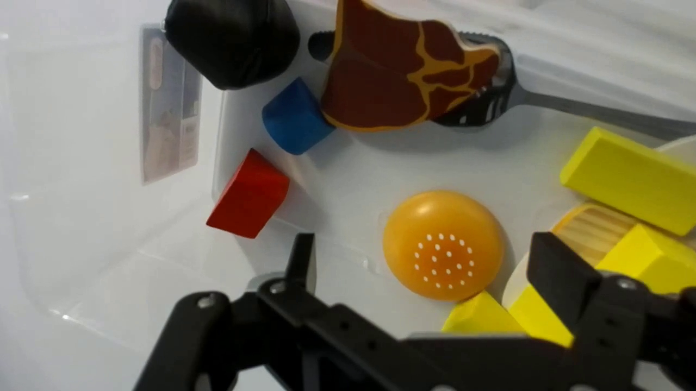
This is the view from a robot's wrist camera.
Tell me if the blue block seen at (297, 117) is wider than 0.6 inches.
Yes
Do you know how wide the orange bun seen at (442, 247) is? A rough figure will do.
My estimate is 3 inches.
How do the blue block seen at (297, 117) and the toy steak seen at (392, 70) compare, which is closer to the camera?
The nearer one is the toy steak.
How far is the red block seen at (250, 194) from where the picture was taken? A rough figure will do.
About 9 inches from the camera.
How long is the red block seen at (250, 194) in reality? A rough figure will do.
I'd put the red block seen at (250, 194) at 2 inches.
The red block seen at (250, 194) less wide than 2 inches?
Yes
